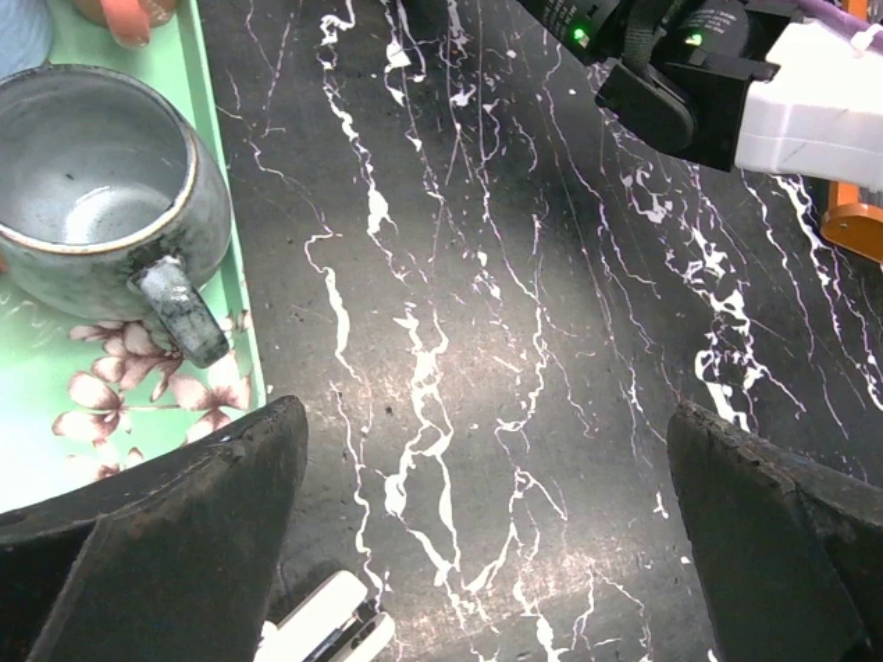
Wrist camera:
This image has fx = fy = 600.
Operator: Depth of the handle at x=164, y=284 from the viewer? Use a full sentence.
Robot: The image puts the handle at x=164, y=284 at a depth of 0.231 m.
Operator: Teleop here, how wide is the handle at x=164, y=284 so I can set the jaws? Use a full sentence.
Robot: The handle at x=164, y=284 has a width of 0.017 m.
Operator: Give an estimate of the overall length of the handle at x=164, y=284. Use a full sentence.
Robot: The true length of the handle at x=164, y=284, not its pixel size, is 0.044 m.
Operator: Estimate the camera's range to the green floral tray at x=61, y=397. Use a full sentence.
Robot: The estimated depth of the green floral tray at x=61, y=397 from the camera is 0.278 m.
